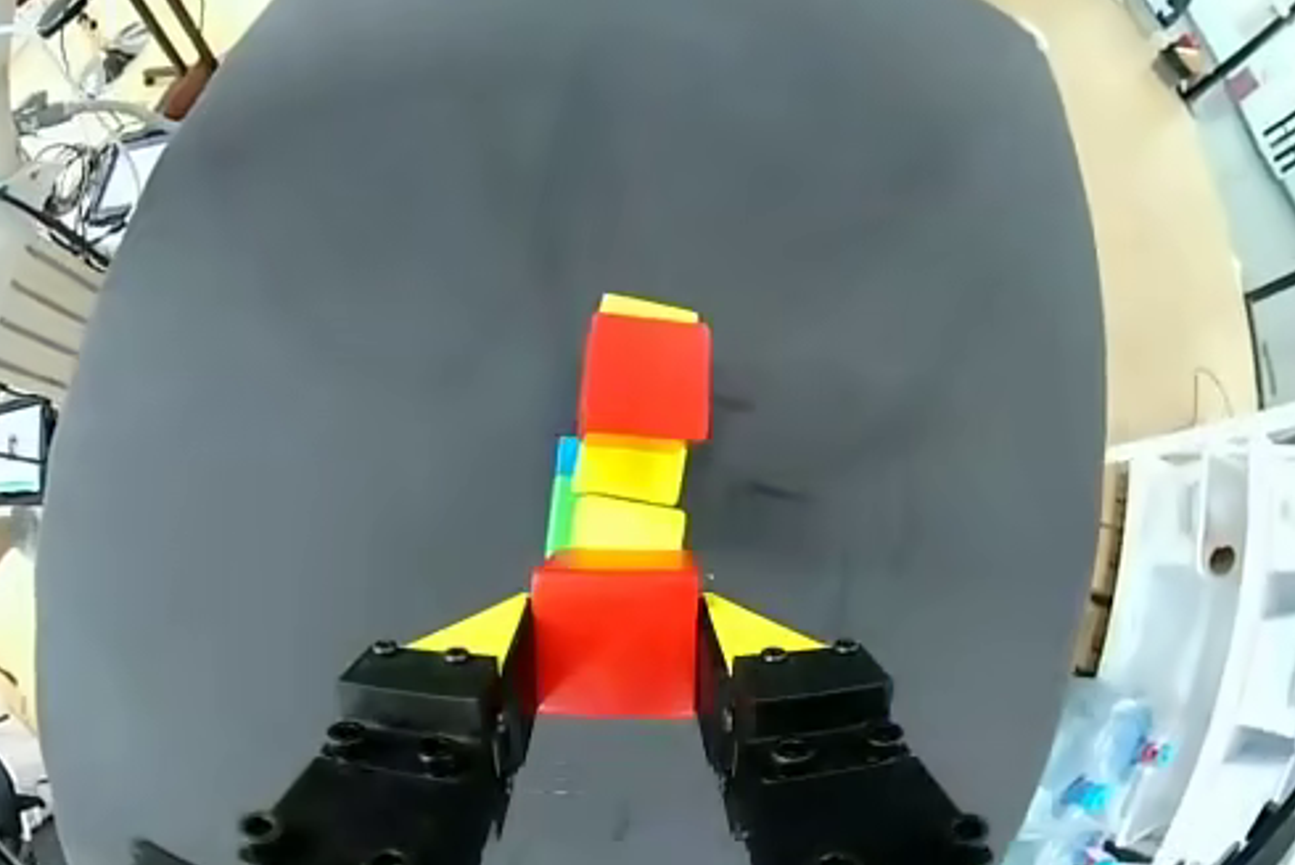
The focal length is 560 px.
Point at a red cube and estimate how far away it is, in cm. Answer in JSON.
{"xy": [646, 366], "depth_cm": 13.5}
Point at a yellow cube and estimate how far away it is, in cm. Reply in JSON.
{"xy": [632, 469], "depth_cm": 16.0}
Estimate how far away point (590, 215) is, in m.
0.270
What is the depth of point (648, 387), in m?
0.134
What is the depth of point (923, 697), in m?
0.244
